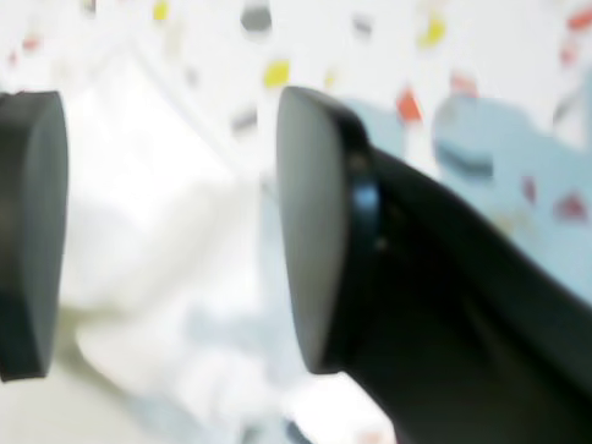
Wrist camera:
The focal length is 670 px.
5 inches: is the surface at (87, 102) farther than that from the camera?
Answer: yes
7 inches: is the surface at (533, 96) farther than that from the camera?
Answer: yes
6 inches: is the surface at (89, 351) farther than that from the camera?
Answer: yes
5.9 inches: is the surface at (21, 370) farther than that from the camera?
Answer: no
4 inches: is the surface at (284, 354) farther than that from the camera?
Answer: yes
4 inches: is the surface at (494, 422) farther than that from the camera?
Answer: no
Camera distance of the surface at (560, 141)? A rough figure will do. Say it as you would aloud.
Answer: nine inches
